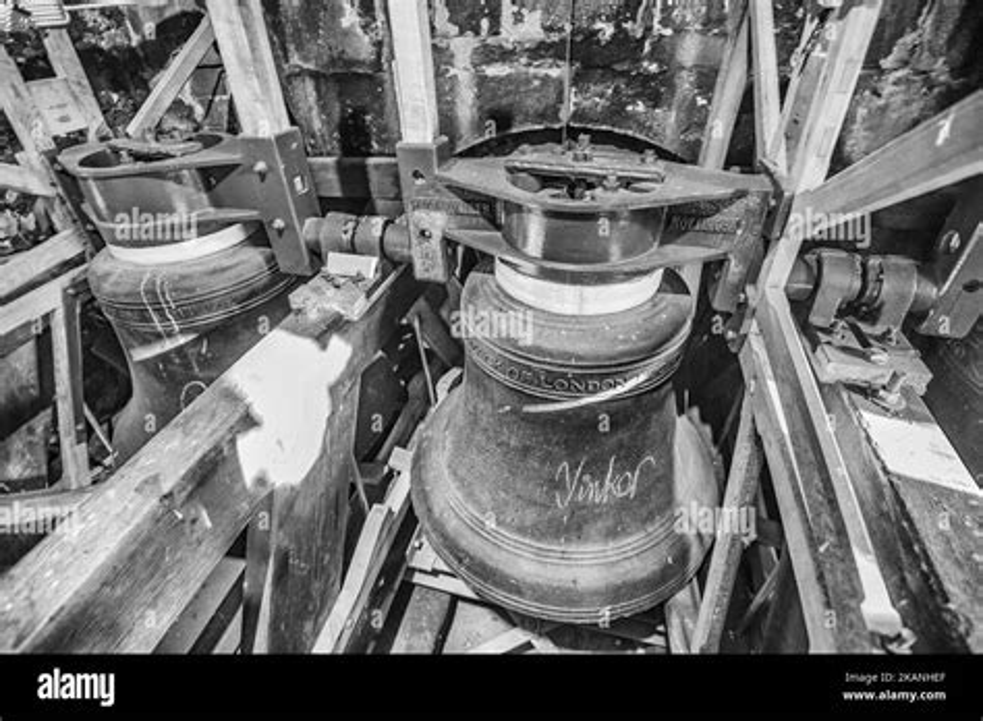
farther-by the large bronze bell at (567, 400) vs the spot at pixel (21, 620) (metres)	0.4
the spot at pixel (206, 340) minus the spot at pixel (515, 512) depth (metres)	0.4
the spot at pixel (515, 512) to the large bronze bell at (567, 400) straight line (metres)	0.3
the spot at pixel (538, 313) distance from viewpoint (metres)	1.3
